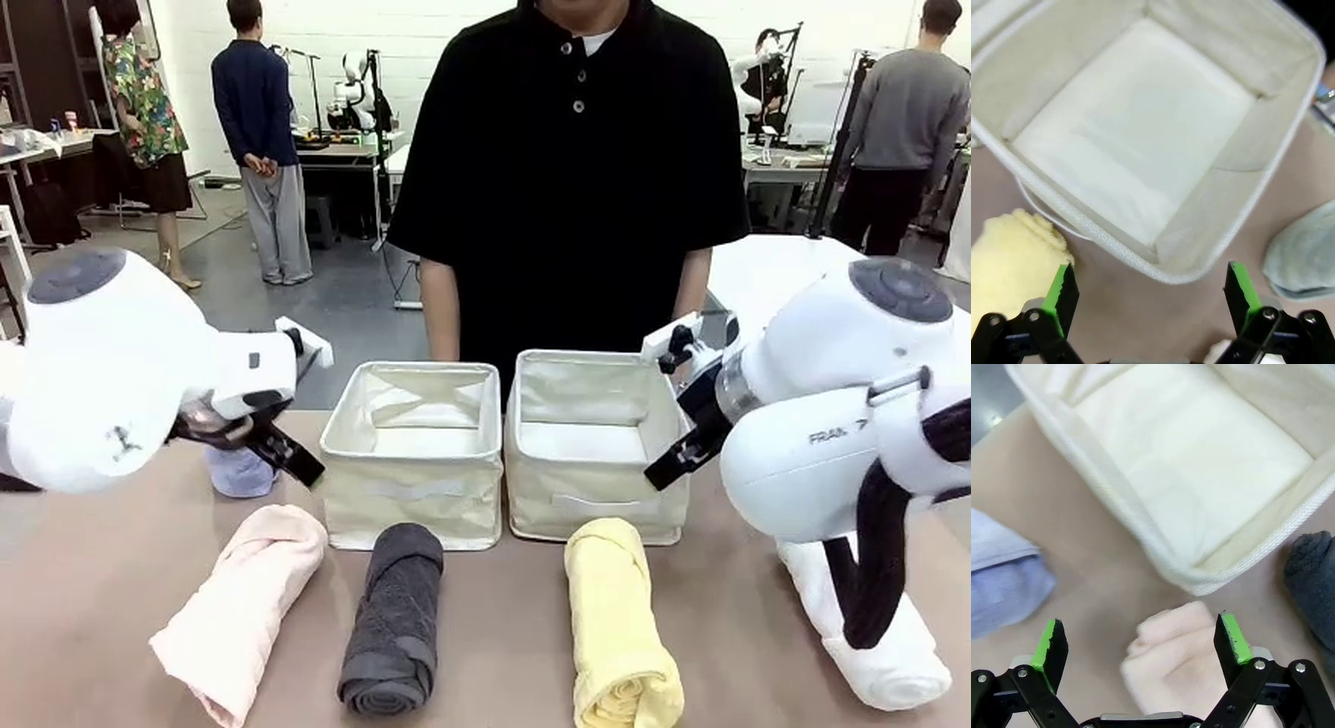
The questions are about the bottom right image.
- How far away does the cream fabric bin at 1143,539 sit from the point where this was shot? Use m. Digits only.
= 0.144
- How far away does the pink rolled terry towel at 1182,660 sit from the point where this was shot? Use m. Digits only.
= 0.199
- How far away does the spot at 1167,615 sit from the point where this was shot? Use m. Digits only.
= 0.224
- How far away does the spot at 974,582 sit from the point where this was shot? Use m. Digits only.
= 0.174
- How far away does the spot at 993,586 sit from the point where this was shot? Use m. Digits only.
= 0.190
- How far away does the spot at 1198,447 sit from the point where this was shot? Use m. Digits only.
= 0.279
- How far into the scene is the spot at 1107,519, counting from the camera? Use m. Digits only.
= 0.286
